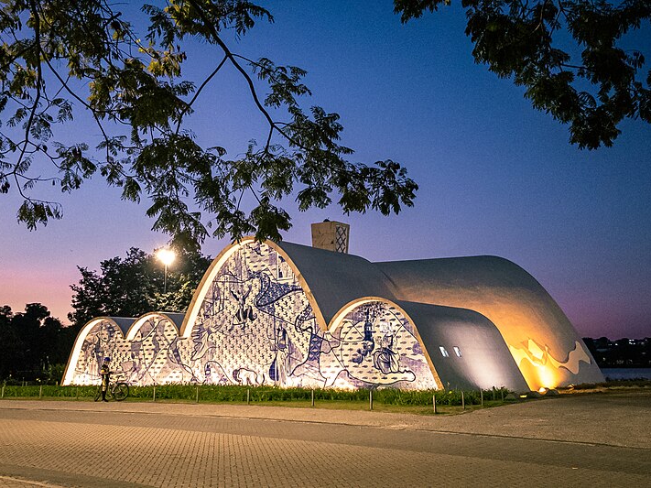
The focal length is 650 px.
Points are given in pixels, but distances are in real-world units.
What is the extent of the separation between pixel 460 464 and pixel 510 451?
1820 mm

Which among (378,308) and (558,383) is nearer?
(378,308)

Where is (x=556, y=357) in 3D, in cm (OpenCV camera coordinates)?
(1042, 513, 2961)

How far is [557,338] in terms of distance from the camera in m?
30.4

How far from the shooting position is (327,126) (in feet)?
31.5

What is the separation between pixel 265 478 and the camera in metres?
8.76

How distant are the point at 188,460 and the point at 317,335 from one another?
49.3ft

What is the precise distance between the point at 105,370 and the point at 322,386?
26.9 feet

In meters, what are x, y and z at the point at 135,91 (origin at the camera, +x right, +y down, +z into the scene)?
(-2.68, -2.16, 9.19)

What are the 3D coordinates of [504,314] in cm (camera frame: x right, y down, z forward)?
(835, 328, 3049)

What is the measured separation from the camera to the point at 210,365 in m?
28.2

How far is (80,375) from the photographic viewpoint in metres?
32.3

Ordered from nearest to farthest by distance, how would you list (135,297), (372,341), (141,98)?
(141,98) → (372,341) → (135,297)

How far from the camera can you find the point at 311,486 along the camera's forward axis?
325 inches

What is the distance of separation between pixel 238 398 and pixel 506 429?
451 inches

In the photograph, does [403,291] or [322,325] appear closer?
[322,325]

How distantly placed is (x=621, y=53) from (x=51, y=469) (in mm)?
9259

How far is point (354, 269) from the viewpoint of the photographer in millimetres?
30456

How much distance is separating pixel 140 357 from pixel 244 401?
977cm

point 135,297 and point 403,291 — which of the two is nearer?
point 403,291

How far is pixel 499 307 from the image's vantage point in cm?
3080

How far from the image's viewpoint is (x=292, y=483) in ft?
27.6

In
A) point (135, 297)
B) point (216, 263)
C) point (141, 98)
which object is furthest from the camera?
point (135, 297)
